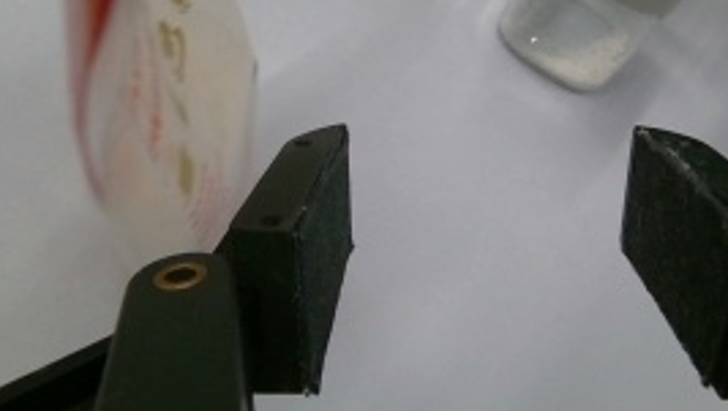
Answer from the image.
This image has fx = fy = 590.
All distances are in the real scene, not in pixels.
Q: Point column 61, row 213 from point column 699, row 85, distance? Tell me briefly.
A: Close to 33.9 centimeters.
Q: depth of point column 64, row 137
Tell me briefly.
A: Its depth is about 26.1 centimeters.
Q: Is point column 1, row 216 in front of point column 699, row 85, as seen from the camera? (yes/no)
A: yes
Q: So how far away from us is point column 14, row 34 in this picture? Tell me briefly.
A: The depth is 27.8 centimeters.
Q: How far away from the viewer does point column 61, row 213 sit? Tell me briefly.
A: 24.8 centimeters from the camera.
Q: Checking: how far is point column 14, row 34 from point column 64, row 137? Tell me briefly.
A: The distance is about 6.0 centimeters.
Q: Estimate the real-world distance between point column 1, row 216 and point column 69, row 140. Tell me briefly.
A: Roughly 3.9 centimeters in a straight line.
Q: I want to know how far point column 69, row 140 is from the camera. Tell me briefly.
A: 26.1 centimeters from the camera.
